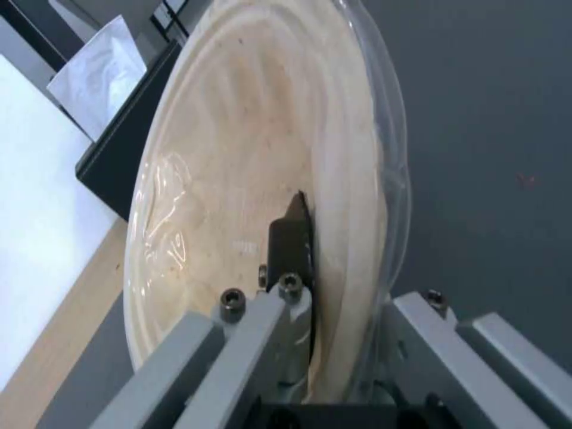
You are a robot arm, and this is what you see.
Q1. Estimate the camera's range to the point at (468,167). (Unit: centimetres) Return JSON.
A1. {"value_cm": 14.6}

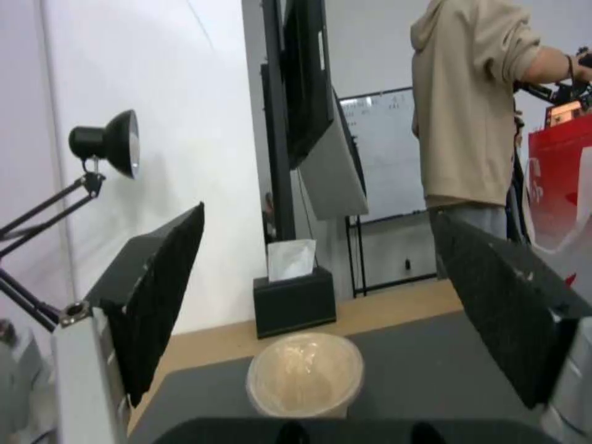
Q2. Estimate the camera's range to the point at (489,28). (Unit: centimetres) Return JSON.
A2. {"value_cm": 108.9}

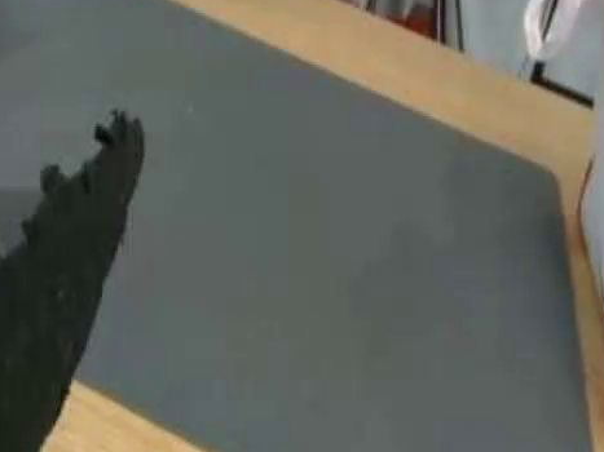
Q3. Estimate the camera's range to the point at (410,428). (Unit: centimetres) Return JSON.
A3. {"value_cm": 33.2}

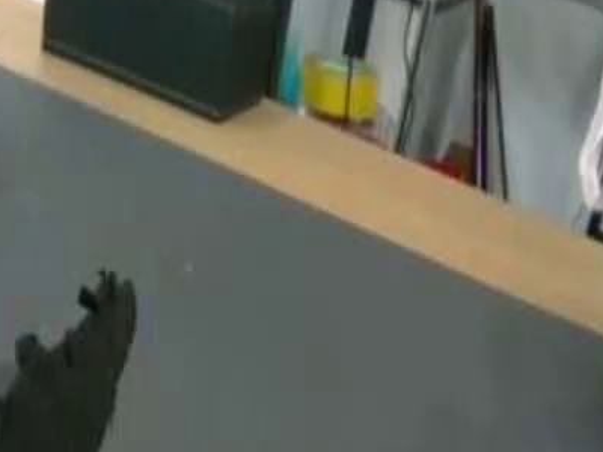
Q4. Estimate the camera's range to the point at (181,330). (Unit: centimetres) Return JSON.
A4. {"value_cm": 44.3}

